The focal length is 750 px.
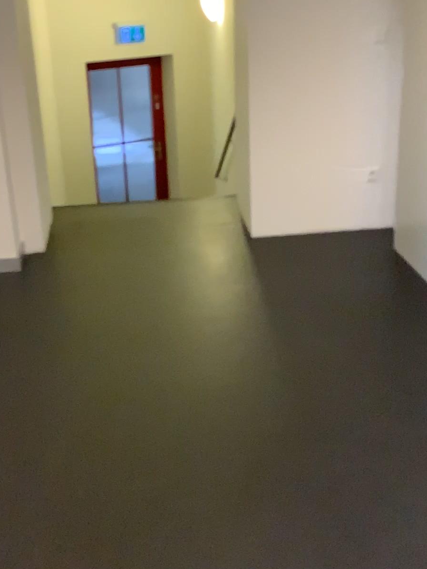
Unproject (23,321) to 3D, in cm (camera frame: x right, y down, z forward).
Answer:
(-89, 17, 352)

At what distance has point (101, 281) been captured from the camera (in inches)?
155

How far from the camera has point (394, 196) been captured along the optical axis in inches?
169

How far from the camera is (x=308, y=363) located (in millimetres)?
3110

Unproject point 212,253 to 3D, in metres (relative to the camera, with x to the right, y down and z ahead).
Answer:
(-0.01, -0.18, 4.28)

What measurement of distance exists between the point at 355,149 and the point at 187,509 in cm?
265

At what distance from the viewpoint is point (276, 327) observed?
134 inches

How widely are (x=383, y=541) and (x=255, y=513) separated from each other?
37 cm

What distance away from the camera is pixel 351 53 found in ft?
13.4

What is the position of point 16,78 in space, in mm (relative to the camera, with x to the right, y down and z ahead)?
(-1092, -1138, 4013)

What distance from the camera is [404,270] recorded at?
3925mm

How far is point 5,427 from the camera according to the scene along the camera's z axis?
2728 mm

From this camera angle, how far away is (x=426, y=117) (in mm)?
3590

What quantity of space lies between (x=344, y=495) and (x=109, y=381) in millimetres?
1065

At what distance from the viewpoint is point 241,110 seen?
4218 mm

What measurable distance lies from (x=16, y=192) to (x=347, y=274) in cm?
185

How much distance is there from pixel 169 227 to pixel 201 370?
1.81 meters
